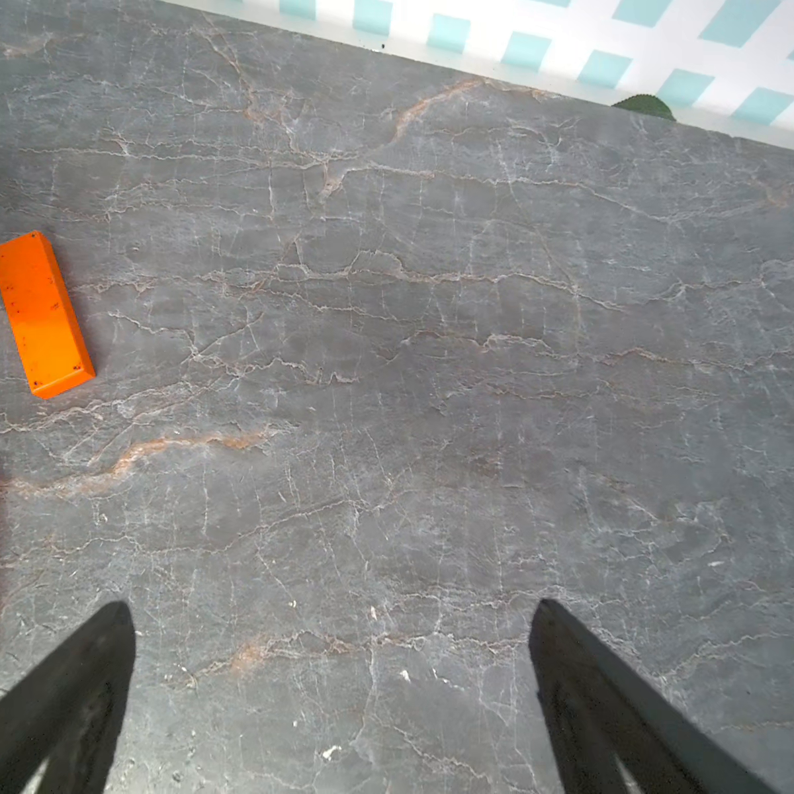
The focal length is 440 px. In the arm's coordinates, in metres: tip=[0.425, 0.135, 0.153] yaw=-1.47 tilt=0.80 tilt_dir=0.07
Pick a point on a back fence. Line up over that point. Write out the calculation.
Back fence: pixel (739, 56)
Going straight down, the gripper lands at: (324, 587)
Offset right in the image ≈ 0.287 m
Offset up in the image ≈ 0.327 m
Image right, in the arm's axes = (cos(yaw), sin(yaw)) = (cos(-1.47), sin(-1.47)) = (0.101, -0.995)
Image up, in the arm's axes = (-sin(yaw), cos(yaw)) = (0.995, 0.101)
Move = offset right × image right + offset up × image up = 0.287 × (0.101, -0.995) + 0.327 × (0.995, 0.101) = (0.354, -0.253) m
Target = tip + move = (0.425, 0.135) + (0.354, -0.253) = (0.779, -0.118) m
Length of the move = √(0.354² + (-0.253)²) = 0.435 m
Lined up already (within 0.02 m)? 0.435 ≥ 0.02, so no
